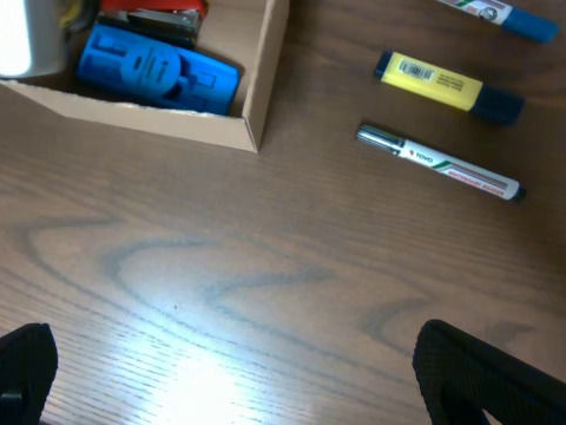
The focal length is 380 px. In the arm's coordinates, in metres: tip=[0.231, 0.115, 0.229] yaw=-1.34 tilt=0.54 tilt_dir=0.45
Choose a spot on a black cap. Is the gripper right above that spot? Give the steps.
Black cap: pixel (498, 106)
Spot straight below the gripper: (268, 279)
Gap right in the image: about 0.183 m
Gap up in the image: about 0.139 m
Image right, in the arm's axes = (cos(yaw), sin(yaw)) = (cos(-1.34), sin(-1.34)) = (0.229, -0.973)
Image up, in the arm's axes = (-sin(yaw), cos(yaw)) = (0.973, 0.229)
Move = gap right * image right + gap up * image up = 0.183 * (0.229, -0.973) + 0.139 * (0.973, 0.229) = (0.177, -0.146) m
Goal = tip + move = (0.231, 0.115) + (0.177, -0.146) = (0.408, -0.031) m
Length of the move = sqrt(0.177^2 + (-0.146)^2) = 0.229 m
Lined up (within 0.02 m)? 0.229 >= 0.02, so no
